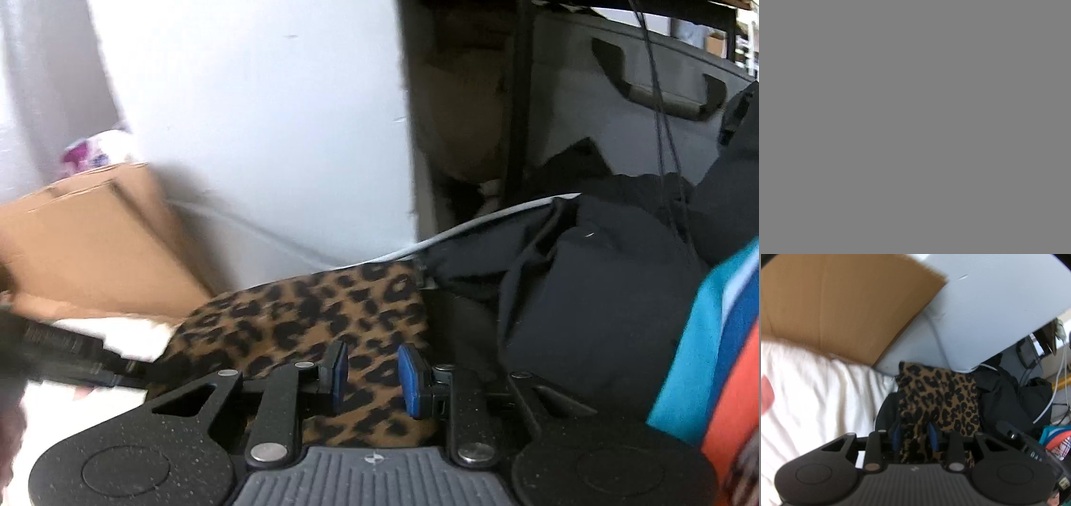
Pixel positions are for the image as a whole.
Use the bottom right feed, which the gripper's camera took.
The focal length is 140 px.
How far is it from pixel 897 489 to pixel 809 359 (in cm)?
21.0

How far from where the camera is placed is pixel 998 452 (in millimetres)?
61

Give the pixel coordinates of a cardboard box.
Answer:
[838,308]

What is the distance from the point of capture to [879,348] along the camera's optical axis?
0.223 metres

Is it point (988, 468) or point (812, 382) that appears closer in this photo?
point (988, 468)

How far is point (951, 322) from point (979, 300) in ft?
0.182

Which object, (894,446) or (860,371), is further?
(860,371)

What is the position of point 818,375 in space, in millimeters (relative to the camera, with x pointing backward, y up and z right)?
(-168, 17, -140)

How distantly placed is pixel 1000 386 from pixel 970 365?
0.385 ft

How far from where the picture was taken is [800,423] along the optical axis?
13.5 cm

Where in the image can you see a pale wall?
(983, 311)

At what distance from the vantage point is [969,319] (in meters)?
0.178

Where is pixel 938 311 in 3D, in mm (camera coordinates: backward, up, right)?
(-179, 108, 31)

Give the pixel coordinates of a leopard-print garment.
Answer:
(939,397)

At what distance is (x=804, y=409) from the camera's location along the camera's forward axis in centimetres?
14.5

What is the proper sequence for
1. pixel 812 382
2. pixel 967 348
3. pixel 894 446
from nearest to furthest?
pixel 894 446, pixel 812 382, pixel 967 348

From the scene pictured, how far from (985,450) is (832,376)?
0.665ft

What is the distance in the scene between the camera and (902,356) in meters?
0.286

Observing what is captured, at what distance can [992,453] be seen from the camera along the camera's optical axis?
6.2 centimetres

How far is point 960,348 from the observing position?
0.746 ft
